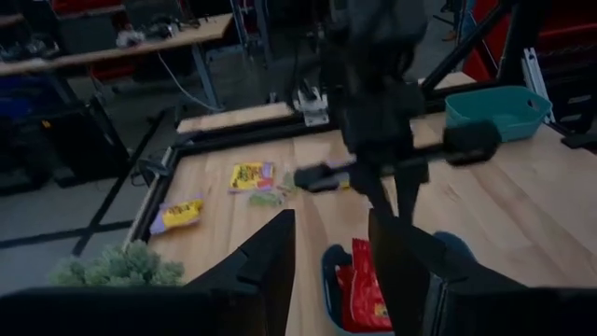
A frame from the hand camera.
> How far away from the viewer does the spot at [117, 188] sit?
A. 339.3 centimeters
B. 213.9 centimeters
B
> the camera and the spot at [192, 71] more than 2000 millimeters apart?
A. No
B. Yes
B
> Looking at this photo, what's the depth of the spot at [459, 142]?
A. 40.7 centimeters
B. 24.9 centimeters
B
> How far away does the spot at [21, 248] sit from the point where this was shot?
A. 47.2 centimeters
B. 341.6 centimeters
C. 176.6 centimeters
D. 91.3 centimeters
C
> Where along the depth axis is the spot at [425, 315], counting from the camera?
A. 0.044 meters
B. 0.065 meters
B
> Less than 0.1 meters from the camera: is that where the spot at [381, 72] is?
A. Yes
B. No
B
